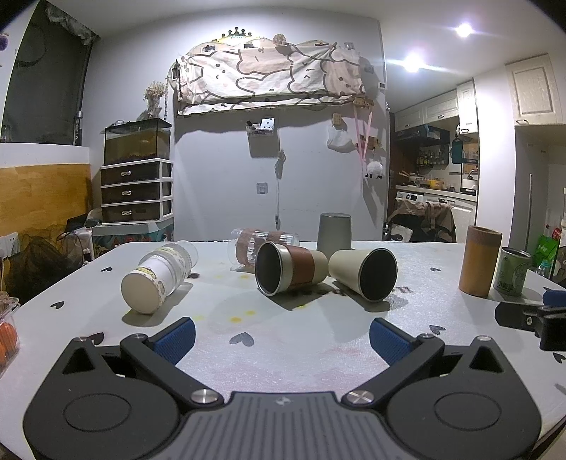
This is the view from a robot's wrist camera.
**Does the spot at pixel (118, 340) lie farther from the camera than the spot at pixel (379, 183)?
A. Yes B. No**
B. No

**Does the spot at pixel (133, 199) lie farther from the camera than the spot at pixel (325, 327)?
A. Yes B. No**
A. Yes

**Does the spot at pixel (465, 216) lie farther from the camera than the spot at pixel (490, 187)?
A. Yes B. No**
A. Yes

